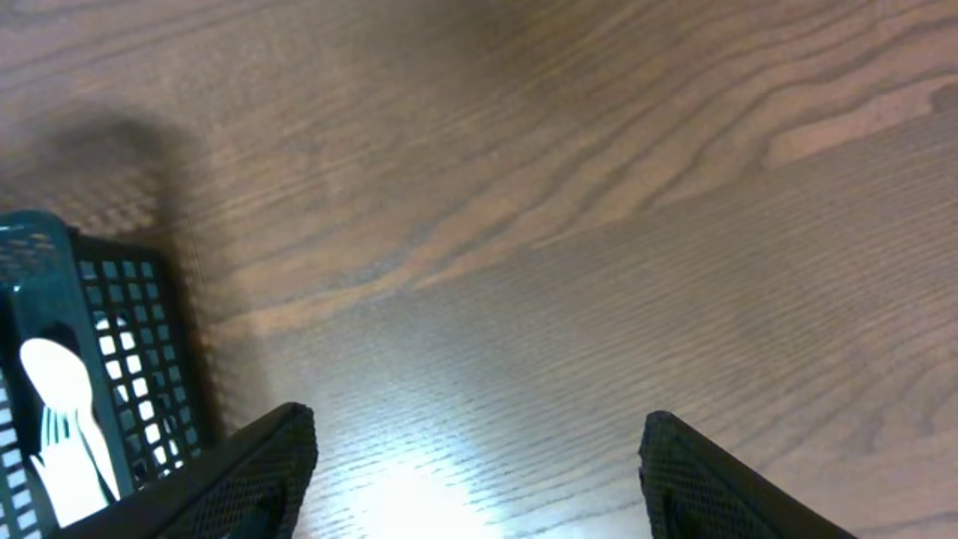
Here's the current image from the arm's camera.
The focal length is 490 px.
Tell me the distance from the viewpoint to the white spoon seen at (54, 367).
about 0.289 m
How far do I need to slide sideways to line up with the white spoon seen at (54, 367)?
left by 0.253 m
